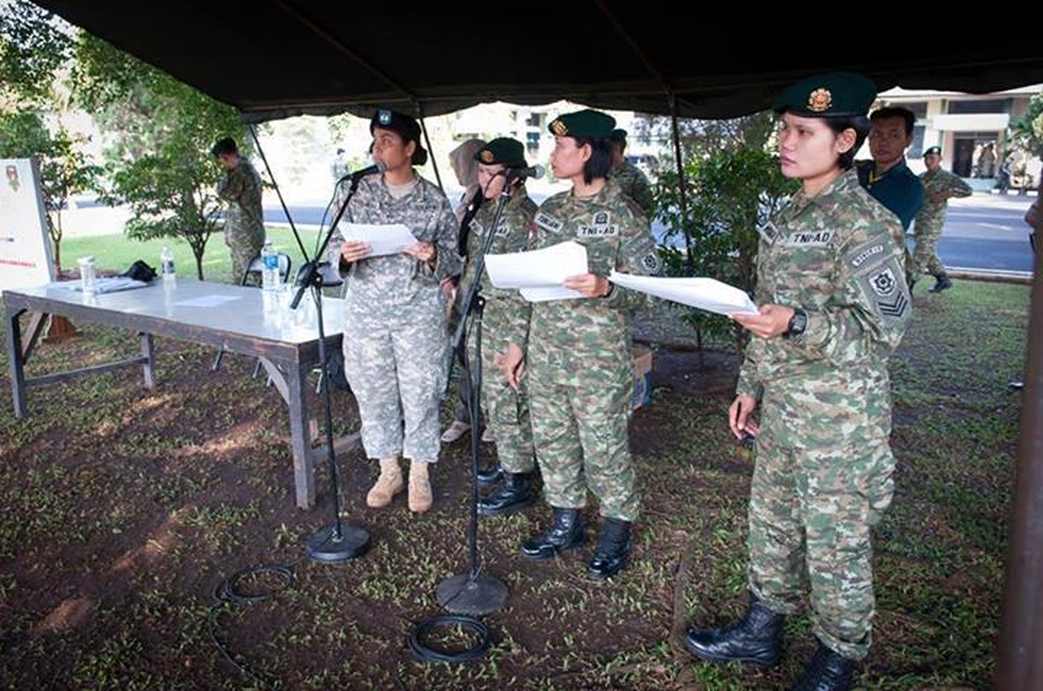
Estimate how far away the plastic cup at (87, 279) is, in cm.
473.4
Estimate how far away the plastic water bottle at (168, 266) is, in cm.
511.3
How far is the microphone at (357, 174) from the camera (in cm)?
313.0
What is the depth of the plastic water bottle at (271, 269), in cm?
449.2
